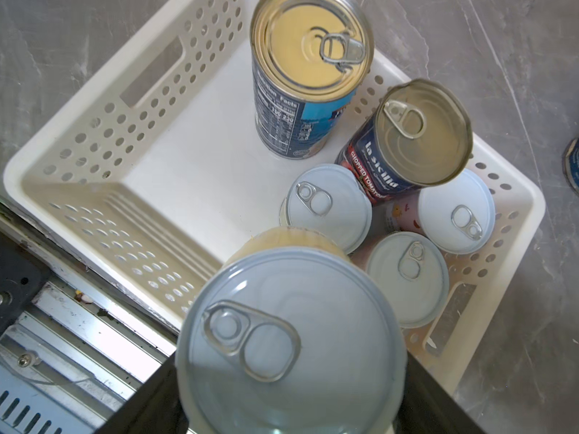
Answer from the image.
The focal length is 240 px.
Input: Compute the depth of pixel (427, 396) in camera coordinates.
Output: 6.8 cm
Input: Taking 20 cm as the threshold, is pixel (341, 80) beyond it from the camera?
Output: No
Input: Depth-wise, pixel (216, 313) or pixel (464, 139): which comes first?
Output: Pixel (216, 313)
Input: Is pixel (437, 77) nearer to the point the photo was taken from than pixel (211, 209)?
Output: No
